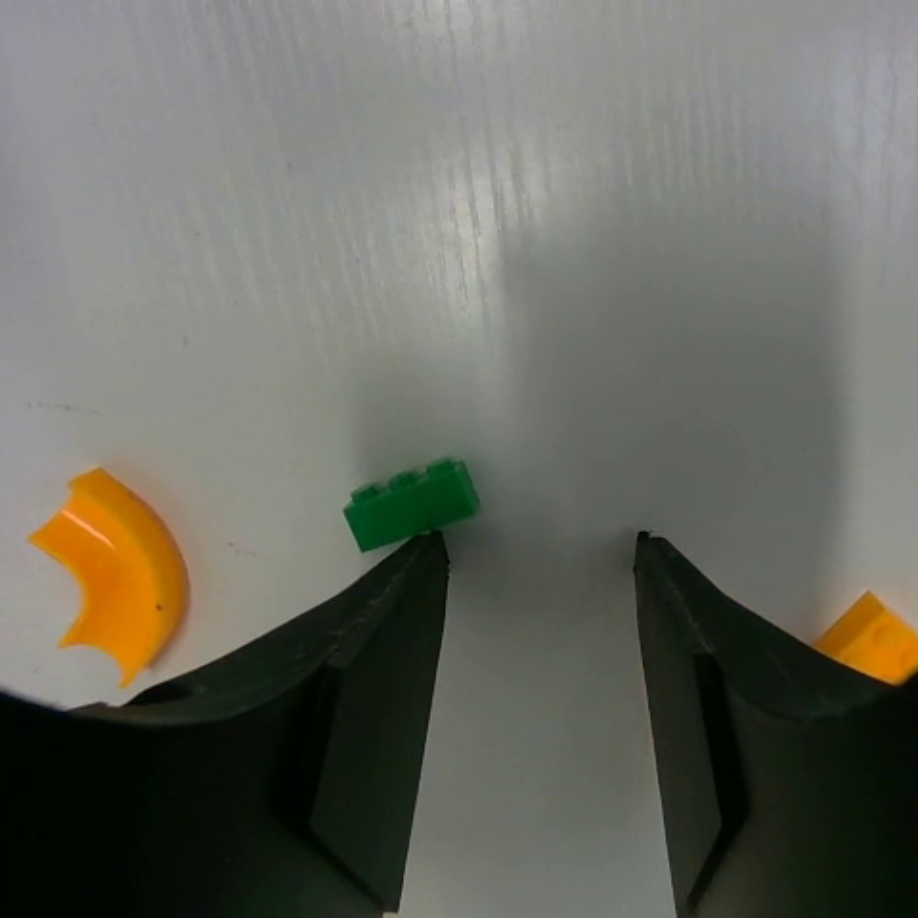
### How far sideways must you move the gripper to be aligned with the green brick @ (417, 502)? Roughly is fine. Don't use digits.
two centimetres to the left

